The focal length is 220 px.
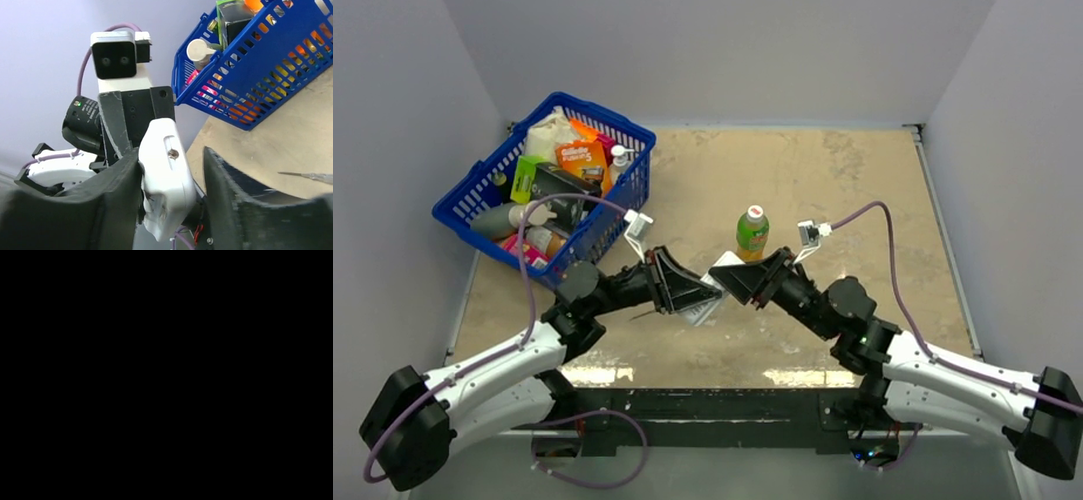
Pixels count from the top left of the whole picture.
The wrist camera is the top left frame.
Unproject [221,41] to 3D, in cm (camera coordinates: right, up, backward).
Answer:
(13.3, 20.2, -53.0)

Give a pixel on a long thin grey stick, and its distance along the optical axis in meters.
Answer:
[319,179], 0.334 meters

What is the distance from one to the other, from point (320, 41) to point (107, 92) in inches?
15.42

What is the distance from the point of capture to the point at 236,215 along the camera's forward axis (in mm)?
66

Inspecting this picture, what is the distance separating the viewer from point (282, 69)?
421 millimetres

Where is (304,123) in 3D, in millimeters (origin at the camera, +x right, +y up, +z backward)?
(262, 4, -408)

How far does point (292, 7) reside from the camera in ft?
1.102

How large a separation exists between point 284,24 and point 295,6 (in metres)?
0.030

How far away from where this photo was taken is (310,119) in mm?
401

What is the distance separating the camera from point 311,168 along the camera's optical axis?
0.354m

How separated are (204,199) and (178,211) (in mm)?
479

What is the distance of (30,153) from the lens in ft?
2.284

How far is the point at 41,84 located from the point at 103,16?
0.867ft

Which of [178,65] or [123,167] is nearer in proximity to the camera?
[123,167]

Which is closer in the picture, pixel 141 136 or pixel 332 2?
pixel 141 136

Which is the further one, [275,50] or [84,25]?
[84,25]

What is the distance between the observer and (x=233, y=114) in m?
0.488

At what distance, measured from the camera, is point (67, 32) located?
617 millimetres
